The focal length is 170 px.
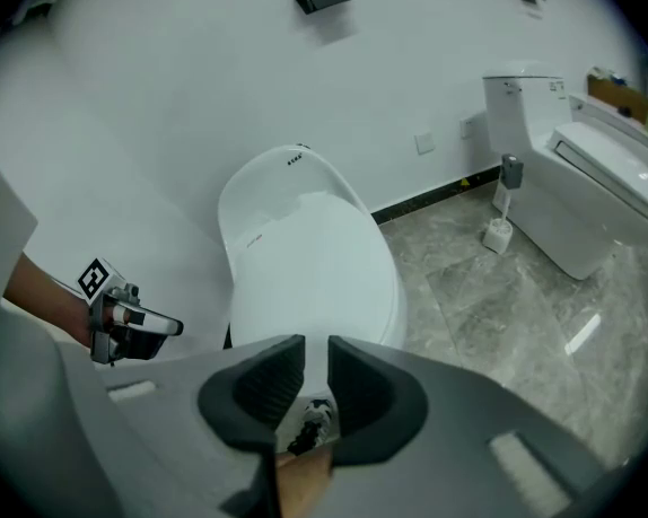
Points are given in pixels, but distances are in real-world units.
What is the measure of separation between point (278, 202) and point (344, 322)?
16.37 inches

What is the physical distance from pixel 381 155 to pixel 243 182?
1.957 ft

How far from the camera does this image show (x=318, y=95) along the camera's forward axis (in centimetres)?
48.9

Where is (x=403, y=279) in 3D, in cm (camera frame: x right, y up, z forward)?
(33.9, -8.8, 68.9)

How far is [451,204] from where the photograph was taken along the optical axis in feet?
2.61

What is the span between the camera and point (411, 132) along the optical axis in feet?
1.95

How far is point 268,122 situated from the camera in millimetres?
548

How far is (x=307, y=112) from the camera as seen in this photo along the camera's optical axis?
0.53 metres

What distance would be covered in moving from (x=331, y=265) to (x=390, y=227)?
2.369 ft

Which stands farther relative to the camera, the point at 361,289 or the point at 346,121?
the point at 346,121

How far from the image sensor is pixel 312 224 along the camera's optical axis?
405mm

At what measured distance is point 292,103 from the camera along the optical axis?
1.654 ft

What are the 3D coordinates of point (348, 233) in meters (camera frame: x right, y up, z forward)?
(0.049, 0.052, 0.339)

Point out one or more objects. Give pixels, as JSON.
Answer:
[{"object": "shoe", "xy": [311, 421]}]

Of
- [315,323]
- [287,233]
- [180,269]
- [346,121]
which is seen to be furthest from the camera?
[180,269]

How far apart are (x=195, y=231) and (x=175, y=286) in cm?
36.6

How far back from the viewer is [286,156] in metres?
0.43

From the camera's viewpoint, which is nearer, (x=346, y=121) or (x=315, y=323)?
(x=315, y=323)
